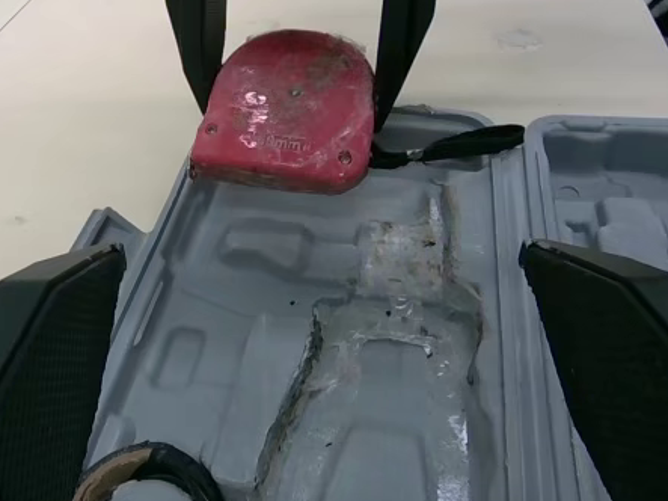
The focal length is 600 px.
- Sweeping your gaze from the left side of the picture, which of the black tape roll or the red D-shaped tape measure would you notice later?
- The red D-shaped tape measure
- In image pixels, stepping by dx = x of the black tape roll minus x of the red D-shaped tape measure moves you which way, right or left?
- Left
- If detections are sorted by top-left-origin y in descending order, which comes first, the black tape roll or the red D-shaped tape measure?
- The black tape roll
